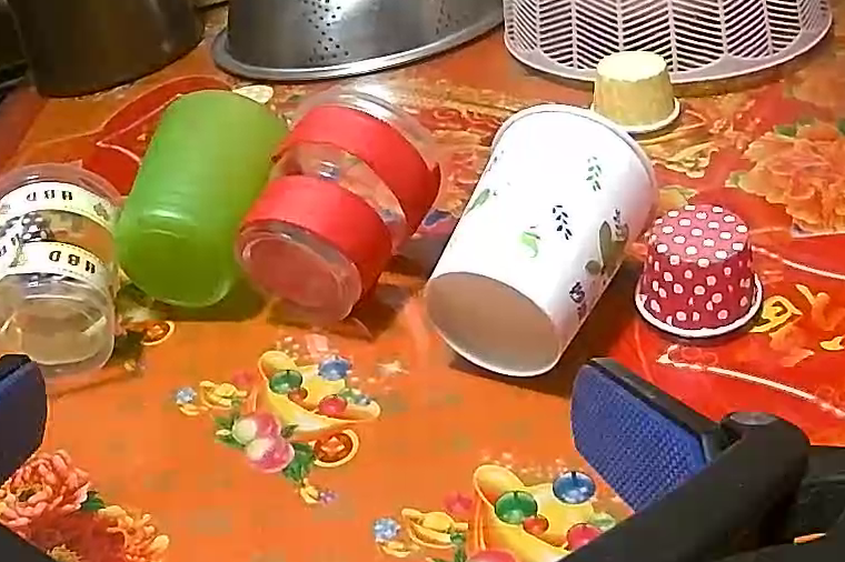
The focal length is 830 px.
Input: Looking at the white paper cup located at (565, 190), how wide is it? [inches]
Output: 2.2 inches
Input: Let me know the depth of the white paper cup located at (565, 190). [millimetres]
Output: 271 millimetres
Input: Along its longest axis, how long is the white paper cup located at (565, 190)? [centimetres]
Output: 9.8 centimetres
